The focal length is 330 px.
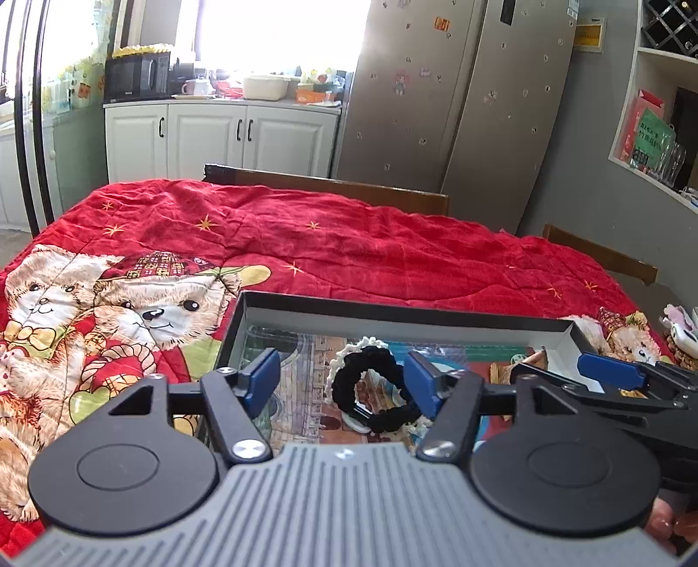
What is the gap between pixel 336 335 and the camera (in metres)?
0.250

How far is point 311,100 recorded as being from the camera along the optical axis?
152.0cm

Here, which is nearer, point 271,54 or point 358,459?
point 358,459

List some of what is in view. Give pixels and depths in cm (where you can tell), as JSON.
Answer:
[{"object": "black hair tie", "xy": [371, 399]}, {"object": "shallow box", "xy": [393, 311], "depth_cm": 24.9}]

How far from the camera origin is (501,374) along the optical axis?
0.795 feet

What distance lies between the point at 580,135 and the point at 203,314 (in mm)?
1531

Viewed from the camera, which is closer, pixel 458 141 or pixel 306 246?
pixel 306 246

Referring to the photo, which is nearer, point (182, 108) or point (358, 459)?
point (358, 459)

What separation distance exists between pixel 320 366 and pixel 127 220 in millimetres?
324

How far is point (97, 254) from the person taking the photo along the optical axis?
0.932 ft

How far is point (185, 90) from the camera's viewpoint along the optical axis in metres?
1.410

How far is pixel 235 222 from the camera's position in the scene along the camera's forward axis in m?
0.374

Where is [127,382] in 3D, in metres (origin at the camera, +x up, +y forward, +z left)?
(-0.072, 0.177, 0.149)

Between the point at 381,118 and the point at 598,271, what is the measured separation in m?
0.960

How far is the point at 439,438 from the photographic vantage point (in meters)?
0.062

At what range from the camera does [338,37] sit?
5.082 ft

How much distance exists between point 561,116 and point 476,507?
168.7 cm

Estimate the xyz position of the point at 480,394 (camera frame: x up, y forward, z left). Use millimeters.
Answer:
(-34, 84, -39)
